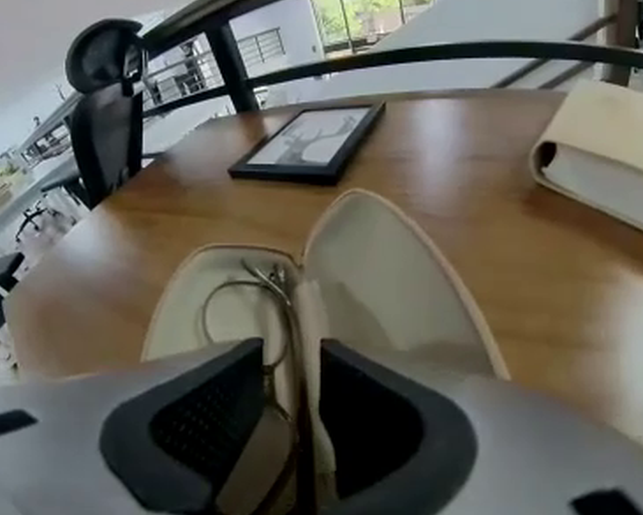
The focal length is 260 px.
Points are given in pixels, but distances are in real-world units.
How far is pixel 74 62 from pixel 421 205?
663 mm

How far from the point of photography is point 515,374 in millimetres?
116

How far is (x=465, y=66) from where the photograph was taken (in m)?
1.308

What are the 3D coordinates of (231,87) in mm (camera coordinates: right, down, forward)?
(-230, -434, 567)

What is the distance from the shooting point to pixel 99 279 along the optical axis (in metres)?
0.240

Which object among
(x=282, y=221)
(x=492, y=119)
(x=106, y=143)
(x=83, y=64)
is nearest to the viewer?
(x=282, y=221)

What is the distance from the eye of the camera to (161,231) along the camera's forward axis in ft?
0.894

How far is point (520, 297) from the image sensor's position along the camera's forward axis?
140 millimetres

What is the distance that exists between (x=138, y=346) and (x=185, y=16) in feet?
2.324

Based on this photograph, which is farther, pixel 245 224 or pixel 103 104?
pixel 103 104

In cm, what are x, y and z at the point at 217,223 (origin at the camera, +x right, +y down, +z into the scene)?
(-10.7, -3.3, 25.8)

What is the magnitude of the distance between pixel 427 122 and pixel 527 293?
244mm

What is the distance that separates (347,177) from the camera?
25.7 cm

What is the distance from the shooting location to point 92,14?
90.06 inches

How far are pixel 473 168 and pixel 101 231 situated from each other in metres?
0.474

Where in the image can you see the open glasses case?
(399, 274)

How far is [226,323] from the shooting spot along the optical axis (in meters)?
0.164

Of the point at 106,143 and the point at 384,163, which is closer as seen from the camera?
the point at 384,163
